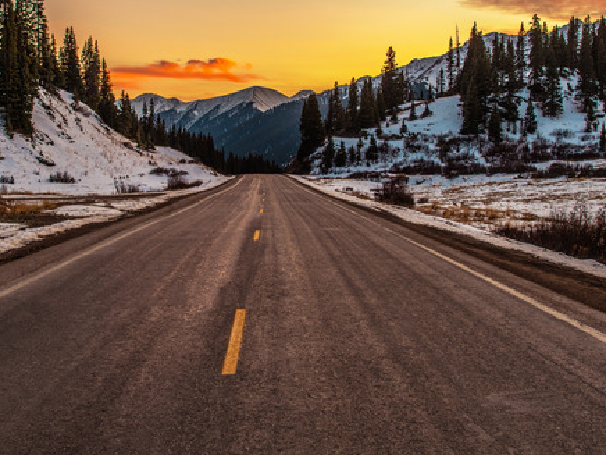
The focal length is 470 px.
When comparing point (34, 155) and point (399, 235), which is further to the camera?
point (34, 155)

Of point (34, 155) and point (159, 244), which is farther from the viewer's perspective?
point (34, 155)

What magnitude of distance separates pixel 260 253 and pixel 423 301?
164 inches

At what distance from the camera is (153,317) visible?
5388 millimetres

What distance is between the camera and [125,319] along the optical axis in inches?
209

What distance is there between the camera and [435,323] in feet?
18.0

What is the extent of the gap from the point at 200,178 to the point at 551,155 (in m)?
55.3

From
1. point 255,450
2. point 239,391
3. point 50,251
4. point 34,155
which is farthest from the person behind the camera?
point 34,155

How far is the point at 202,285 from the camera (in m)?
6.95

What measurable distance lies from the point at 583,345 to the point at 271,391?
3258 millimetres

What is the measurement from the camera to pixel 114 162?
59.2 m

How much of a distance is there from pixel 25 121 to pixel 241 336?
183 feet

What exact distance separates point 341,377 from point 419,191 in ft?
131

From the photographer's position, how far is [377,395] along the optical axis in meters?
3.68

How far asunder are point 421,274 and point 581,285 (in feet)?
7.79

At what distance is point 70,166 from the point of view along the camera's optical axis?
48276mm

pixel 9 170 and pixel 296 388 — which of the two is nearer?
pixel 296 388

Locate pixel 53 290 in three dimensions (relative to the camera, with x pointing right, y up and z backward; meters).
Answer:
(-3.65, -0.91, -6.54)

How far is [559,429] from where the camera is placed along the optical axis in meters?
3.36

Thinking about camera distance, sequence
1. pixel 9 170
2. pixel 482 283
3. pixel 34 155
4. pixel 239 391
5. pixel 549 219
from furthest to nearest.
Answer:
pixel 34 155 > pixel 9 170 > pixel 549 219 > pixel 482 283 > pixel 239 391

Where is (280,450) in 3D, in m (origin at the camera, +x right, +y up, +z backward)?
(-0.15, -1.37, -2.94)

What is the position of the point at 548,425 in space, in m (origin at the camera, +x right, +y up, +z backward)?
(1.64, -1.33, -3.40)

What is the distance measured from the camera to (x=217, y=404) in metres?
3.47
